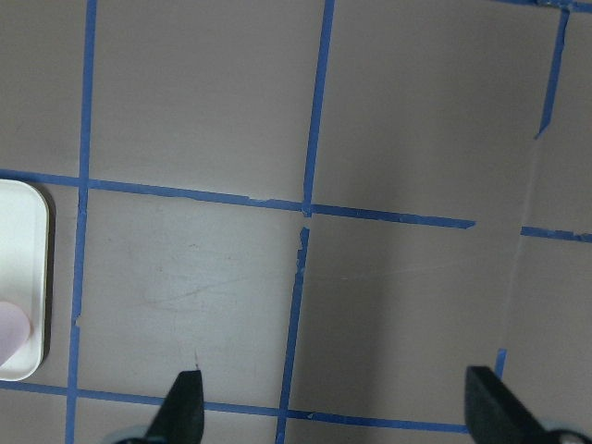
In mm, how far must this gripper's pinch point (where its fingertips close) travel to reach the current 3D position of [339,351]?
343

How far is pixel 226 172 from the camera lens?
1.514 feet

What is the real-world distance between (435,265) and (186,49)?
13.89 inches

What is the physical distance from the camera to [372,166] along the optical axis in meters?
0.46

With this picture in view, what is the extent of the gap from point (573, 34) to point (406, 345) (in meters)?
0.38

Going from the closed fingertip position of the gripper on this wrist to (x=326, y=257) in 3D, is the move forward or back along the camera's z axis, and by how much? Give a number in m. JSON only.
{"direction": "forward", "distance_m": 0.315}

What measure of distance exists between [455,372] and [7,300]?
511mm

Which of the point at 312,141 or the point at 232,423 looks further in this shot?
the point at 232,423

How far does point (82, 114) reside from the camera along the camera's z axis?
17.77 inches

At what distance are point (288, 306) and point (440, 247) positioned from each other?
0.18 m

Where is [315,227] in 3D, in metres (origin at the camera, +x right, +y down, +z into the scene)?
(0.019, 0.004, 0.471)

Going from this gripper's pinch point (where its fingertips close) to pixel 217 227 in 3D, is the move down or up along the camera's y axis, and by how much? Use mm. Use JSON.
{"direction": "up", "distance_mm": 54}

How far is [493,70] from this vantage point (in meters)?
0.45

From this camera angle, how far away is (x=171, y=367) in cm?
48.9

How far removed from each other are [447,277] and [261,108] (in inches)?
10.87

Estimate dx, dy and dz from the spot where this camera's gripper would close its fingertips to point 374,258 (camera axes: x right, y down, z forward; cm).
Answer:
(7.1, -1.9, 31.6)

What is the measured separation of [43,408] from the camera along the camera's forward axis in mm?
493

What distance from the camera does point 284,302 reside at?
481 mm

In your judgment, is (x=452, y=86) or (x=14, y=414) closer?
(x=452, y=86)

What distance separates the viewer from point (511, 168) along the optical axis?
0.47m

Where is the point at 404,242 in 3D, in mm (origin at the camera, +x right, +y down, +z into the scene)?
(117, 21, 474)

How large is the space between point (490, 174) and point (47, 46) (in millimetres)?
486

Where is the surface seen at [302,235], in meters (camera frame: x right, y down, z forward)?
(0.004, 0.013, 0.472)

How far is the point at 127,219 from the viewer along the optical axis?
467 millimetres

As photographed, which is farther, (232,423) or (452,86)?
(232,423)
